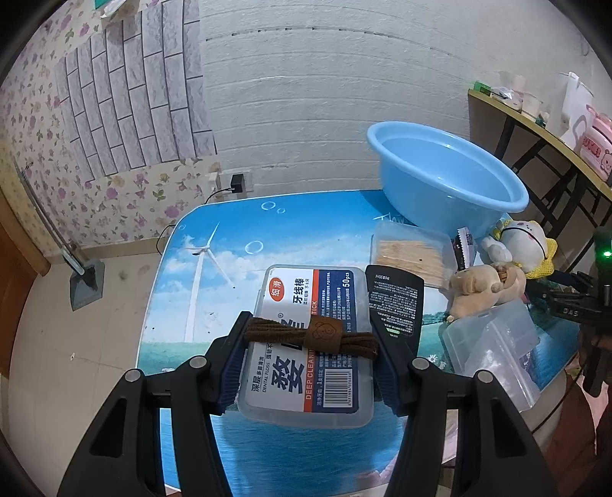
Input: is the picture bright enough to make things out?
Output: yes, it's well lit
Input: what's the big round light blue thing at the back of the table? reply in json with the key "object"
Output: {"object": "plastic basin"}
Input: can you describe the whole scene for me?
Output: a gripper is holding a clear plastic box with a brown band around it, above a table with a printed sky, sea and wind turbine design. plush toys, clear containers and a large basin sit on the table, and another gripper reaches in from the right. behind it are a white brick-patterned wall, floral wallpaper and a side shelf with more items.
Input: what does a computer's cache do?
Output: keeps often-used data handy for faster access
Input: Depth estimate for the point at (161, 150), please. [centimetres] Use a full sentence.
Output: Measured from the camera, the point at (161, 150) is 63.7cm away.
